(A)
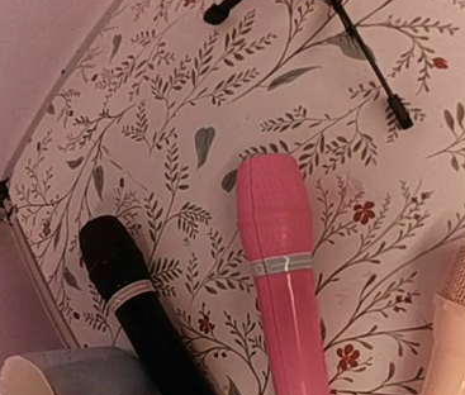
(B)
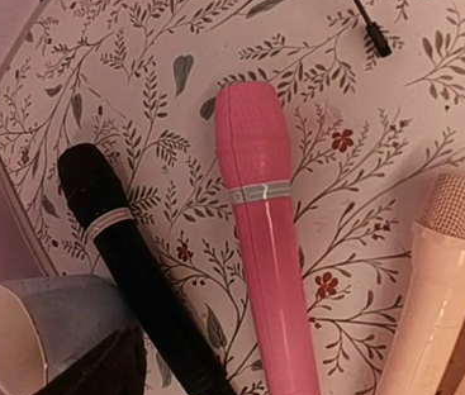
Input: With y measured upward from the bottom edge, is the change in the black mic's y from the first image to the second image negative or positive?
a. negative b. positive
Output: b
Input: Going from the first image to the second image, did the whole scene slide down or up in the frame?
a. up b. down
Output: a
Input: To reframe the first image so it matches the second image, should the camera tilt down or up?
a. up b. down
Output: b
